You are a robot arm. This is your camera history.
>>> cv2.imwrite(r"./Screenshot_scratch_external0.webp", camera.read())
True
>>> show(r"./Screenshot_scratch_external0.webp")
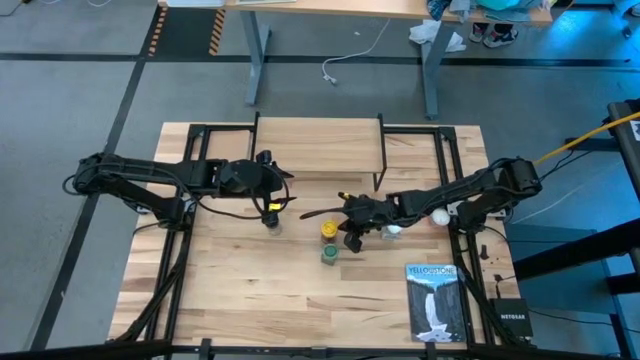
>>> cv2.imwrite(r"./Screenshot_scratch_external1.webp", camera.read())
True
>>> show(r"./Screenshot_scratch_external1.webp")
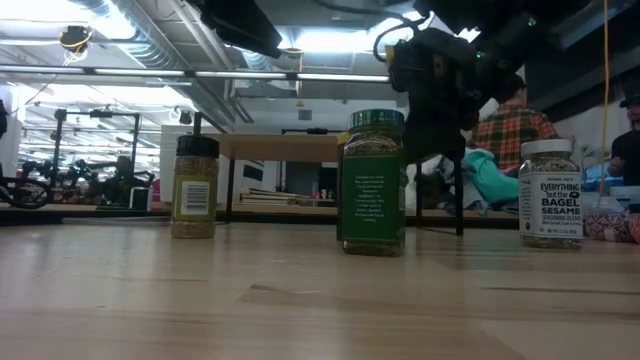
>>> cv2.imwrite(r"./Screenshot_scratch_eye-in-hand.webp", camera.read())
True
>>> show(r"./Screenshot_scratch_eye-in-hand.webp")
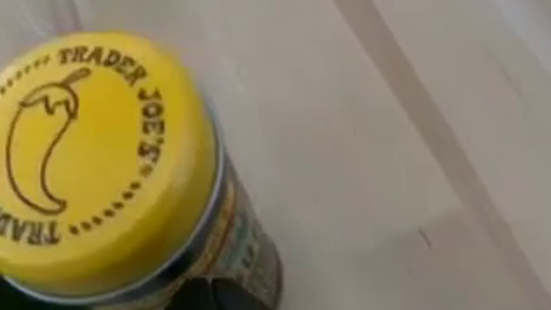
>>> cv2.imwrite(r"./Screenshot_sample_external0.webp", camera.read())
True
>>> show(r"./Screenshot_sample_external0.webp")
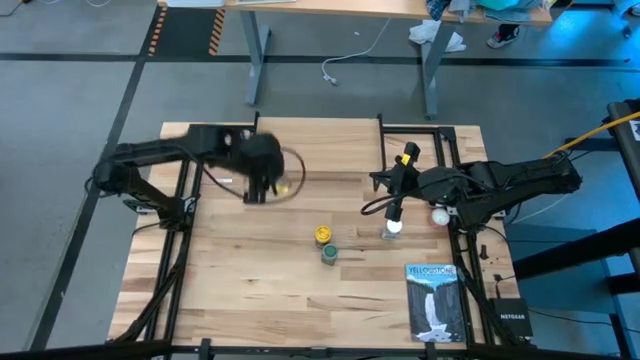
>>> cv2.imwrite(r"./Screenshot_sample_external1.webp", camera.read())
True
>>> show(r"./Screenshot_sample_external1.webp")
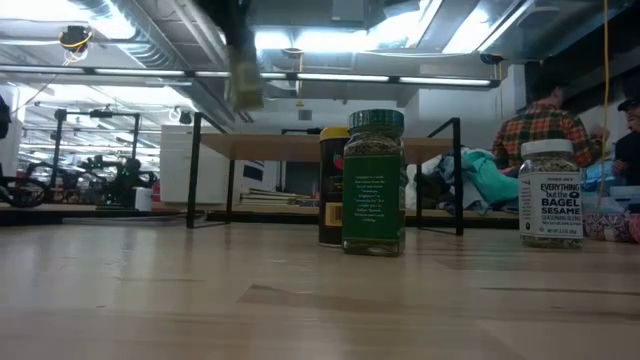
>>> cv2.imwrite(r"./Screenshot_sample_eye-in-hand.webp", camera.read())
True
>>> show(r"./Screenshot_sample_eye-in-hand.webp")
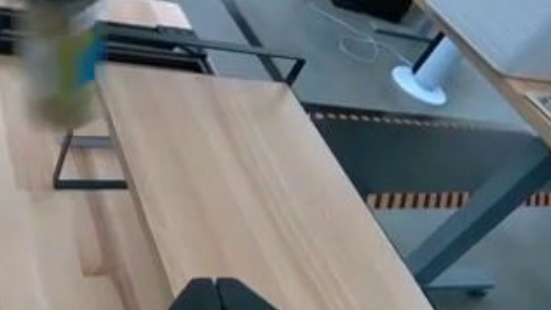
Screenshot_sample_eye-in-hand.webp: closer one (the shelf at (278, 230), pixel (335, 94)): the shelf at (278, 230)
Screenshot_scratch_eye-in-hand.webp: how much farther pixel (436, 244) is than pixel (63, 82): 87 millimetres
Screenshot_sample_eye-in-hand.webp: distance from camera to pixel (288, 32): 3060 millimetres
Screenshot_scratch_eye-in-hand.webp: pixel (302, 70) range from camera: 221 millimetres
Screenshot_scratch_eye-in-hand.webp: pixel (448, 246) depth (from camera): 188 millimetres
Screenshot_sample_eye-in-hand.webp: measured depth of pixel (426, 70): 3289 millimetres
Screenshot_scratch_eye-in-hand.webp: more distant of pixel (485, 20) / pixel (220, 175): pixel (485, 20)
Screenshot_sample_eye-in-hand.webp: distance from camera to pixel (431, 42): 3735 millimetres
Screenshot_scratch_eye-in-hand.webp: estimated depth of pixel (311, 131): 210 millimetres
